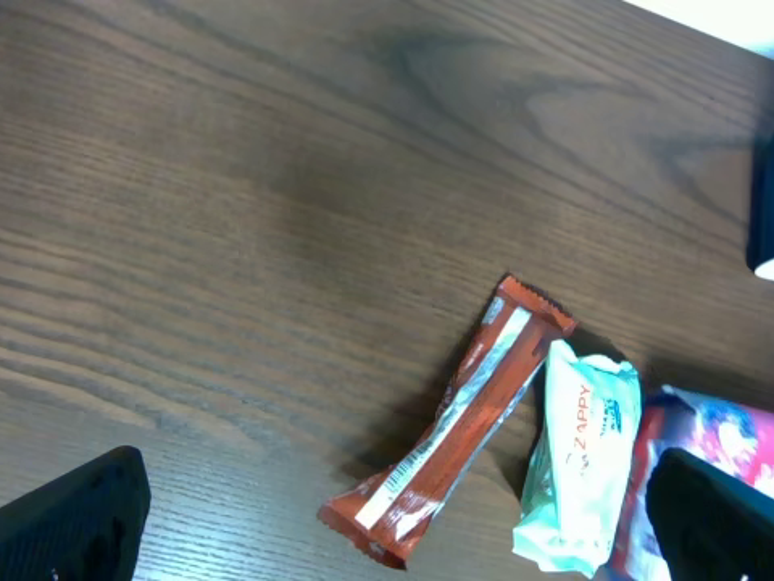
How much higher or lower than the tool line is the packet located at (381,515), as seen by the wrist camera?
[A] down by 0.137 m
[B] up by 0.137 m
[A] down by 0.137 m
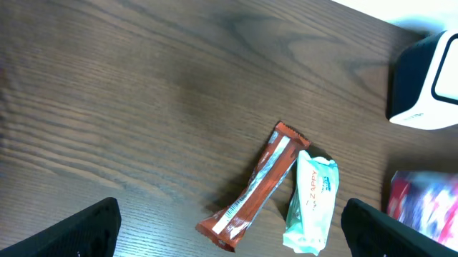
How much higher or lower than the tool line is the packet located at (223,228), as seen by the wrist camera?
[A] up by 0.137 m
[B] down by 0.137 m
[B] down by 0.137 m
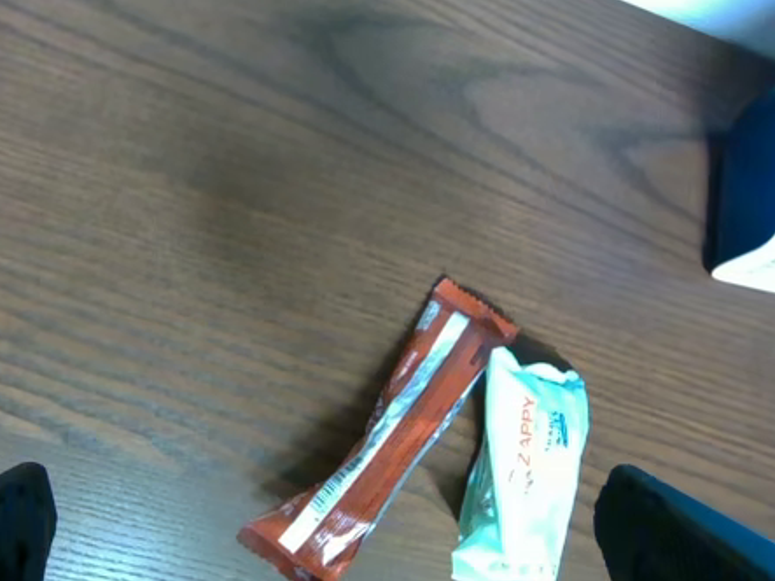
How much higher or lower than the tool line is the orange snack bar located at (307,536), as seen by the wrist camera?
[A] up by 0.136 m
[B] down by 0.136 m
[B] down by 0.136 m
